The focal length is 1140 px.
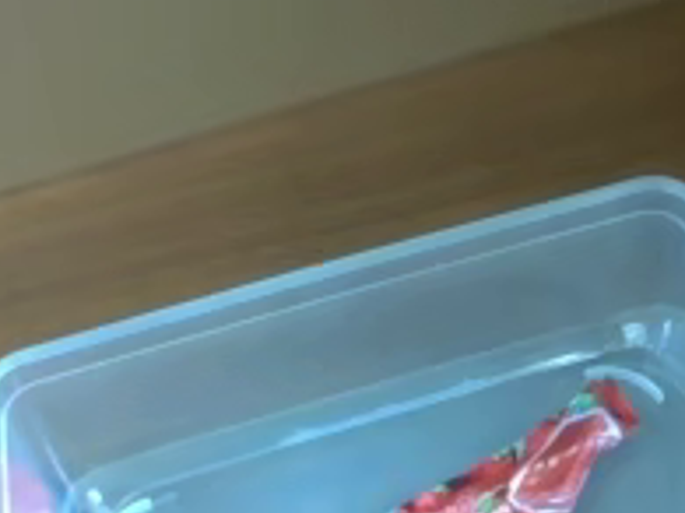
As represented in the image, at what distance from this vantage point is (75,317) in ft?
2.06

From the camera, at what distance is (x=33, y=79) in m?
0.67

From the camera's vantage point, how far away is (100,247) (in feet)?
2.18

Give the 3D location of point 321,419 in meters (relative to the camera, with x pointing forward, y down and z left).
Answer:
(0.542, 0.077, 0.010)

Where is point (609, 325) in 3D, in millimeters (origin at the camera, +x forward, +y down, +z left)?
(549, 32, -127)

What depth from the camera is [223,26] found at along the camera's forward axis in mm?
685

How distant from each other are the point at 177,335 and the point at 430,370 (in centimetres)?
13.0

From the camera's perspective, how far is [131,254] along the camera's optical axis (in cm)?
65.6

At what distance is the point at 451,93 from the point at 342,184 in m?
0.11

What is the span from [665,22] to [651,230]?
0.30 meters

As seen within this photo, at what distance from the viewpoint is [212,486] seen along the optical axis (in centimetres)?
53.0

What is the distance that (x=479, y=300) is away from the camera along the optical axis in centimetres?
51.7

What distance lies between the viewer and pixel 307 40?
2.324 ft

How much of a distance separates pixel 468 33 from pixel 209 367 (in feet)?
1.14

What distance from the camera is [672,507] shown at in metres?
0.50

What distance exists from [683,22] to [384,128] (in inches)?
8.57

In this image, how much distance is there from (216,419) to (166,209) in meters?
0.19

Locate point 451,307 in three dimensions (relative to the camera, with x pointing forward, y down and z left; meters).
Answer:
(0.516, 0.023, -0.049)
